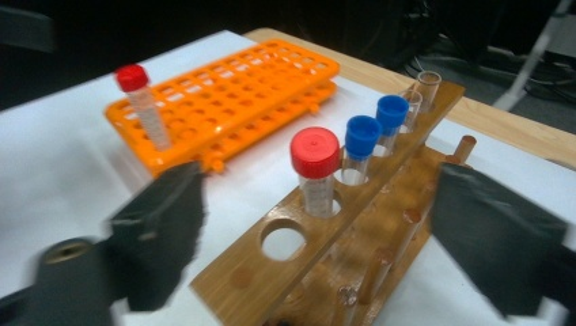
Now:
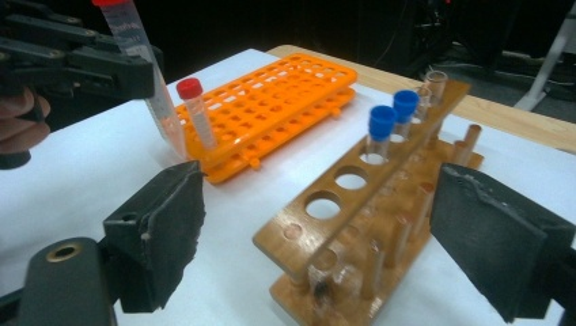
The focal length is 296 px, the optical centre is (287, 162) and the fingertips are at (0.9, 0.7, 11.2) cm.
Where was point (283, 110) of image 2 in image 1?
[254, 105]
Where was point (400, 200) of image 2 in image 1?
[380, 218]
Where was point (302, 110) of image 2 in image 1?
[276, 106]
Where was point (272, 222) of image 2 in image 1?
[216, 265]
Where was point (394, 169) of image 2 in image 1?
[375, 190]
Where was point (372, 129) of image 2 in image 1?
[350, 146]
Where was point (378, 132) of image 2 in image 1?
[357, 150]
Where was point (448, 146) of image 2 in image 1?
[436, 154]
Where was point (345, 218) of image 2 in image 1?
[312, 255]
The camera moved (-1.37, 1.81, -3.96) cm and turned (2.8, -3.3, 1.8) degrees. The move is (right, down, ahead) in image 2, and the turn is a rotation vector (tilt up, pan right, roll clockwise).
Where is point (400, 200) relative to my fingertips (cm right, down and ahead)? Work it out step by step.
Same point in image 1: (380, 218)
Lens distortion: small
Corrected for the turn = (380, 218) rotated by (-2.8, 3.3, -1.8) degrees = (402, 231)
Shift in y = 231 - 200 = 31 px
Pixels from centre = 231 - 162 = 69 px
Depth = (focal length × move down - pixels from centre × move ahead) / shift = (296 × 1.81 - 69 × (-3.96)) / 31 = (535.76 - (-273.24)) / 31 = 809 / 31 = 26.1 cm
Right of the camera = (x - centre x) × depth / focal length = (400 - 287) × 26.1 / 296 = 10.0 cm
Down from the camera = (y - centre y) × depth / focal length = (200 - 162) × 26.1 / 296 = 3.4 cm
Offset = (right, down, depth) - fingertips = (10.0, 3.4, 26.1) - (0.9, 0.7, 11.2) = (9.1, 2.7, 14.9) cm
Between the fingers? no
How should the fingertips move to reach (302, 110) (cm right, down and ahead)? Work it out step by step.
Same point in image 1: (276, 106)
Lens distortion: small
Corrected for the turn = (276, 106) rotated by (-2.8, 3.3, -1.8) degrees = (292, 121)
Shift in y = 121 - 110 = 11 px
Pixels from centre = 121 - 162 = -41 px
Depth = (focal length × move down - pixels from centre × move ahead) / shift = (296 × 1.81 - (-41) × (-3.96)) / 11 = (535.76 - 162.36) / 11 = 373.4 / 11 = 33.9 cm
Right of the camera = (x - centre x) × depth / focal length = (302 - 287) × 33.9 / 296 = 1.7 cm
Down from the camera = (y - centre y) × depth / focal length = (110 - 162) × 33.9 / 296 = -6.0 cm
Offset = (right, down, depth) - fingertips = (1.7, -6.0, 33.9) - (0.9, 0.7, 11.2) = (0.8, -6.7, 22.7) cm
Between the fingers? no
